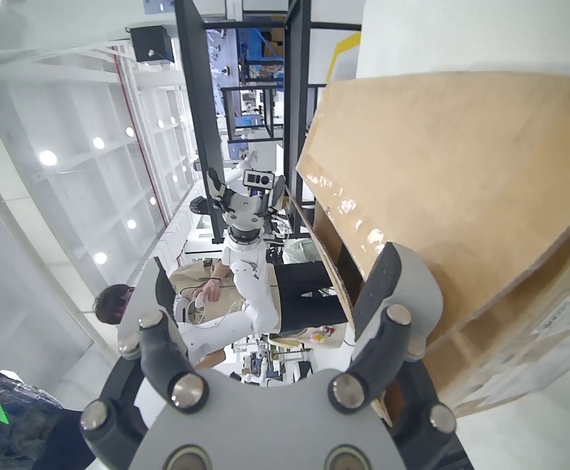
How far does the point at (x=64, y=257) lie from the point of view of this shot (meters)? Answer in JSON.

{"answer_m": 2.484}

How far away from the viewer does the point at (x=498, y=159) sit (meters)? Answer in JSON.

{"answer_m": 0.081}

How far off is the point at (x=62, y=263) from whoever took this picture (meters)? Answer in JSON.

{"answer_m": 2.502}

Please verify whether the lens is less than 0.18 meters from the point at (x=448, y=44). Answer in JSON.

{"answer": false}

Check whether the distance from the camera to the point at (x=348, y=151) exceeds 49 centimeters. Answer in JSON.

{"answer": false}

